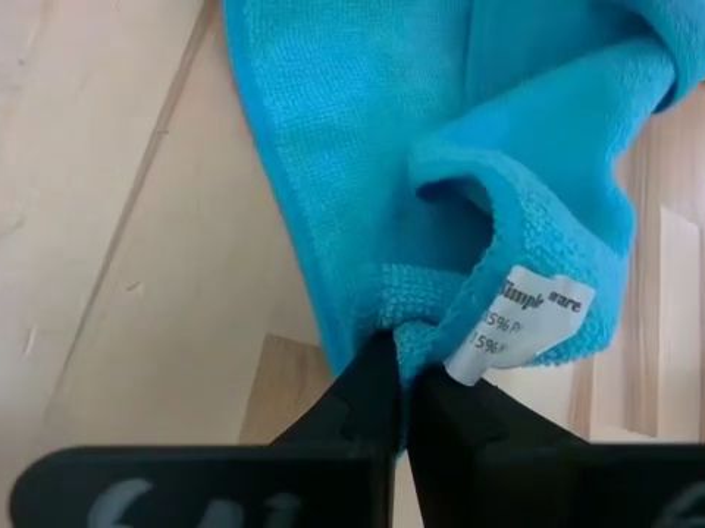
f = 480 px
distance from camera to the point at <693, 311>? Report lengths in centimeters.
Close to 23.2 centimeters.

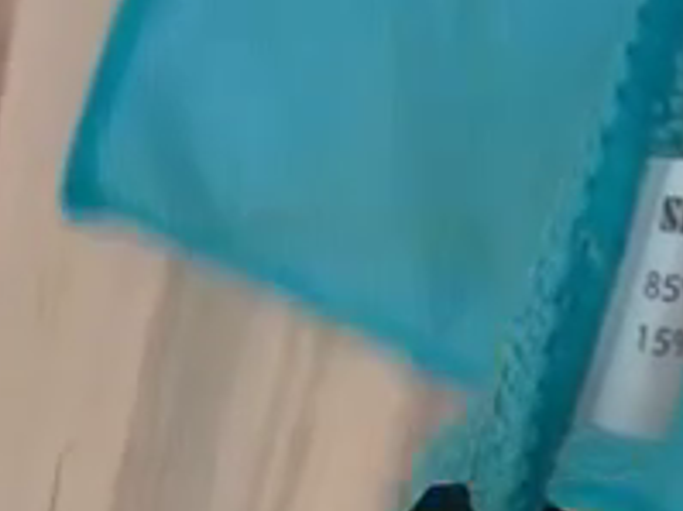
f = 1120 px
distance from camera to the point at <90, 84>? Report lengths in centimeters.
Close to 21.9 centimeters.

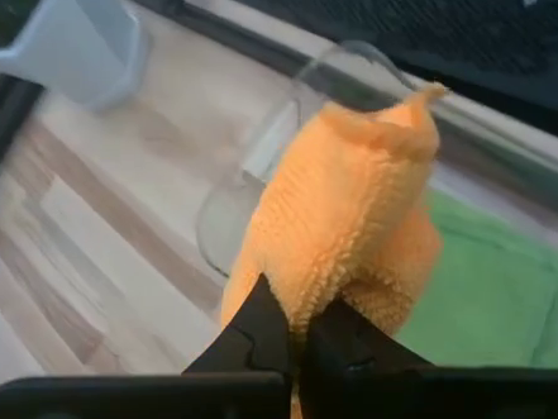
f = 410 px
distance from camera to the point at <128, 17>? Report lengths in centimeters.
Close to 42.7 centimeters.

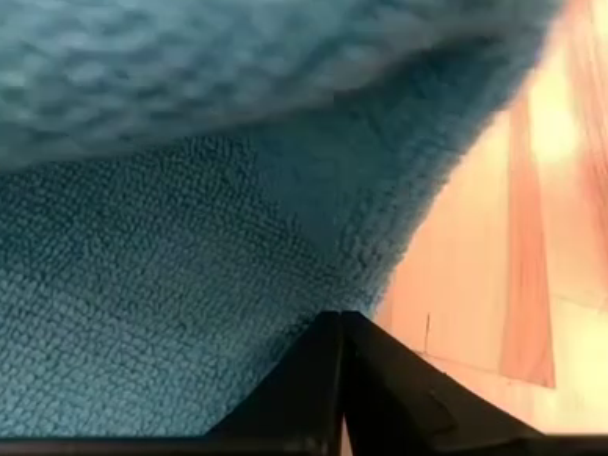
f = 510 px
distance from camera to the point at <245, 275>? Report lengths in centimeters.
Close to 11.1 centimeters.

